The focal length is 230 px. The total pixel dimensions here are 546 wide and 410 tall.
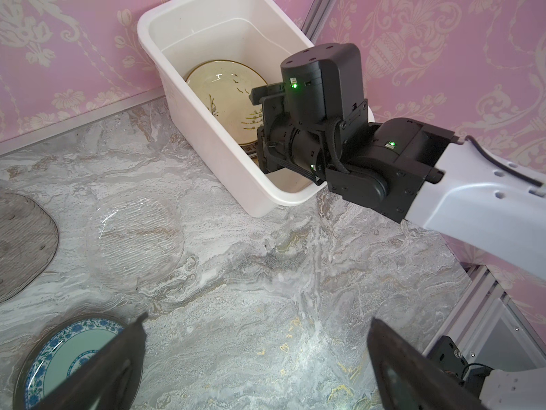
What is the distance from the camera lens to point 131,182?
1.317 feet

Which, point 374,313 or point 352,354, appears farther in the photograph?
point 374,313

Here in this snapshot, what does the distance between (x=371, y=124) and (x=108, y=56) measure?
0.432 meters

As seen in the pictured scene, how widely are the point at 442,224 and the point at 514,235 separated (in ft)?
0.127

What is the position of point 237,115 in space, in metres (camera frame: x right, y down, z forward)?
(-0.073, -0.165, 0.449)

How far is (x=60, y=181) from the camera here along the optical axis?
1.201 feet

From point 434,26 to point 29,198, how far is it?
786mm

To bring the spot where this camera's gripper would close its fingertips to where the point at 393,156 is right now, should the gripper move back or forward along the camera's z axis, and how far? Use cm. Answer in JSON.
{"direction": "forward", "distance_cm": 10.1}

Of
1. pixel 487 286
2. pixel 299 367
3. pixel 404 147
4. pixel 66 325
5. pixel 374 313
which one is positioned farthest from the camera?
pixel 487 286

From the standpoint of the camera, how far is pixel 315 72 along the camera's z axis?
20.0cm

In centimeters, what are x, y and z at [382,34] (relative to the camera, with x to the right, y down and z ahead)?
(24.6, -36.2, 53.6)

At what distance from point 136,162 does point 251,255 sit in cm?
27.2

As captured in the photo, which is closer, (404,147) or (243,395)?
(404,147)

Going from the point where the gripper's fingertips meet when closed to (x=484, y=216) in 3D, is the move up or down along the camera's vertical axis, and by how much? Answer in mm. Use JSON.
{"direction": "up", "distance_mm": 42}

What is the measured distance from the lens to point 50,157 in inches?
14.60

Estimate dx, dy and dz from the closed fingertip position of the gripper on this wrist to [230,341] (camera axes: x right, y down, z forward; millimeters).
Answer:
(-64, 164, 289)

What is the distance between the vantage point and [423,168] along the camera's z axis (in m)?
0.184

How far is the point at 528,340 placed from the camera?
1.918ft

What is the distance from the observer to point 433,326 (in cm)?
51.5

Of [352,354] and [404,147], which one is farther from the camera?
[352,354]

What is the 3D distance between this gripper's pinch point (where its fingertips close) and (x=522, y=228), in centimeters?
18.7

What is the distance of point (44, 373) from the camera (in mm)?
296

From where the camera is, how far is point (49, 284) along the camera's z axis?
0.326m

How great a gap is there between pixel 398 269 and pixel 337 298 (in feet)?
0.547

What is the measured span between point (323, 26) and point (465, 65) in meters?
0.347

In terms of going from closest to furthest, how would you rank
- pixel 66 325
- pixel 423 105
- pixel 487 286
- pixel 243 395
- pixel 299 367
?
1. pixel 66 325
2. pixel 243 395
3. pixel 299 367
4. pixel 423 105
5. pixel 487 286

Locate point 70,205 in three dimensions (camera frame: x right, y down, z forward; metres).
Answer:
(-0.342, 0.001, 0.361)
